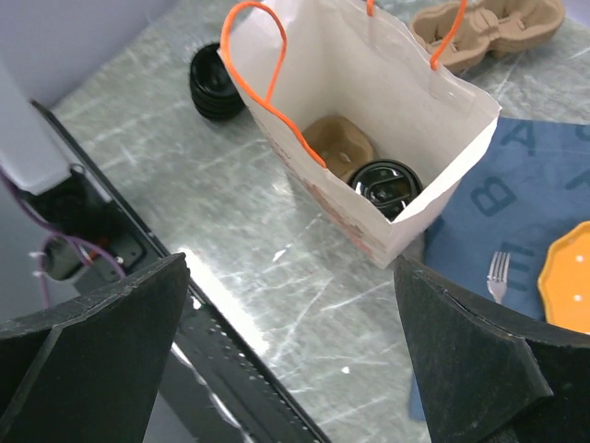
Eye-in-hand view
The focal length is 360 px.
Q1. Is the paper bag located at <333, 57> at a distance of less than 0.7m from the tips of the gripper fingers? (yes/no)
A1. Yes

